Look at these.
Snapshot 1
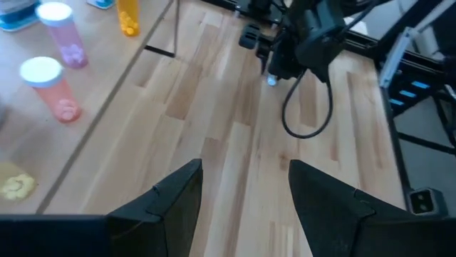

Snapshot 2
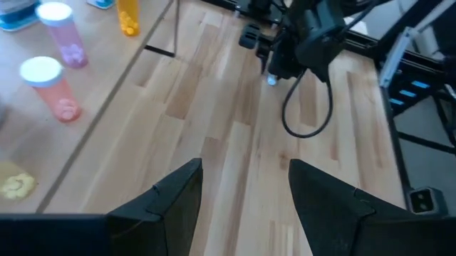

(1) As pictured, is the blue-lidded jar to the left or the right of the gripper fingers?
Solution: left
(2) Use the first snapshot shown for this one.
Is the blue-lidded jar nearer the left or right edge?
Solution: left
